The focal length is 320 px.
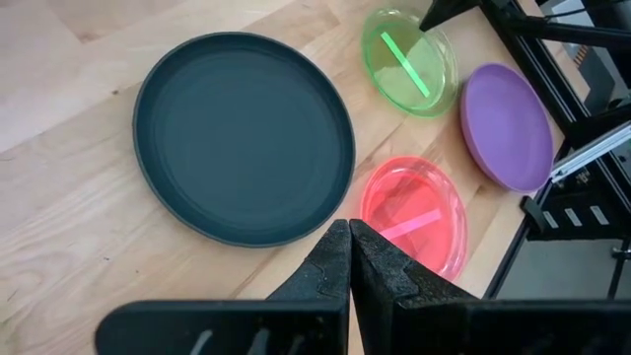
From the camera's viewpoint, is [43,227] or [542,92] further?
[542,92]

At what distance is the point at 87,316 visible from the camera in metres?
0.23

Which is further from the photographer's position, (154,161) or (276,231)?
(276,231)

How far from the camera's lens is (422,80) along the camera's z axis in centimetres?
43.0

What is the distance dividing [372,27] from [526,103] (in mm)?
295

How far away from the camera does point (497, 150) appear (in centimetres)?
47.0

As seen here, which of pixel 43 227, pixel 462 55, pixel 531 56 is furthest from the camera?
pixel 531 56

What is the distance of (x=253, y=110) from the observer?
0.30m

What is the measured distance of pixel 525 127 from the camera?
50.5cm

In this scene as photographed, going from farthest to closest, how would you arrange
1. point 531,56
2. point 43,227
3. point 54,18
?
point 531,56 > point 54,18 > point 43,227

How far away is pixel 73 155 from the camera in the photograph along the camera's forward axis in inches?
9.45

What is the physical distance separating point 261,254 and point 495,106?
0.42m

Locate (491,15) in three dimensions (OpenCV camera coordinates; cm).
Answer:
(29.0, -27.5, 52.7)

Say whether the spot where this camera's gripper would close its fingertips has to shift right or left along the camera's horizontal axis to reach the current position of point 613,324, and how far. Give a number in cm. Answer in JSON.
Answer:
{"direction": "right", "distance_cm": 2.3}

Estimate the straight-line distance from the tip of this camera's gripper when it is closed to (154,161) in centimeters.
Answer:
19.6

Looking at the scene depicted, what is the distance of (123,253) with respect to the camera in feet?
0.80

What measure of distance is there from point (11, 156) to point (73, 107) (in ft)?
0.17

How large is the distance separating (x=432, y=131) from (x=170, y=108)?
0.31 m

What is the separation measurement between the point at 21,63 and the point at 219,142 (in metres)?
0.15

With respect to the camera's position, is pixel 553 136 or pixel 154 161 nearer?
pixel 154 161

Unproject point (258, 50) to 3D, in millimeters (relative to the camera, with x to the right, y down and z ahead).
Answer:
(-57, -125, 307)

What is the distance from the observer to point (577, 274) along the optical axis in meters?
2.20

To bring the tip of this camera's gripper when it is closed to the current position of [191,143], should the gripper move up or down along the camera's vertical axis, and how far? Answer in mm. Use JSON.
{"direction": "up", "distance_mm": 51}

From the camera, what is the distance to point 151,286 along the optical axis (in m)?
0.25

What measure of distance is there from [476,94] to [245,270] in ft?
1.35

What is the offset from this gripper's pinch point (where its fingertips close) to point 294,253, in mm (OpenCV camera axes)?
(-32, 50, 193)

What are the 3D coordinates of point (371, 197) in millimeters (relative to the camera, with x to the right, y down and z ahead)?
(59, 19, 353)
